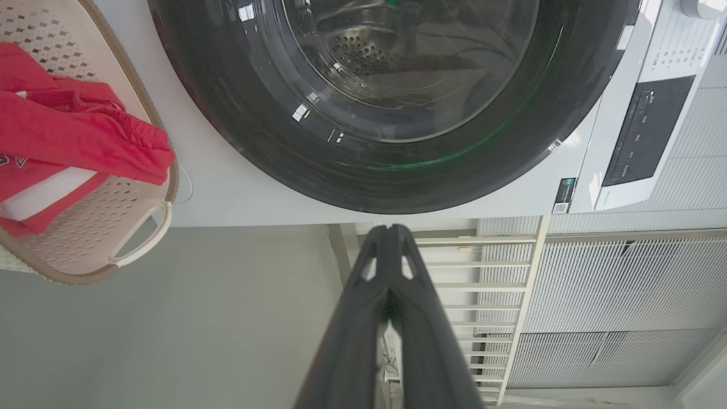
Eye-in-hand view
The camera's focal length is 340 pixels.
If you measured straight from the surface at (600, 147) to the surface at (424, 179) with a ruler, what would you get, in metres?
Just about 0.223 m.
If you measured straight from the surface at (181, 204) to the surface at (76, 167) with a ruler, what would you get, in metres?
Just about 0.183 m.
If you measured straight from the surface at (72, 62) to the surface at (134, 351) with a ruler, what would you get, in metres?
Just about 0.477 m.
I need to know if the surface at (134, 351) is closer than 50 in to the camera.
yep
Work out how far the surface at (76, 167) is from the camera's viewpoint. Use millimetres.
Estimated at 360 mm.
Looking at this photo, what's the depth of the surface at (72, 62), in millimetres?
Roughly 396 mm from the viewpoint.
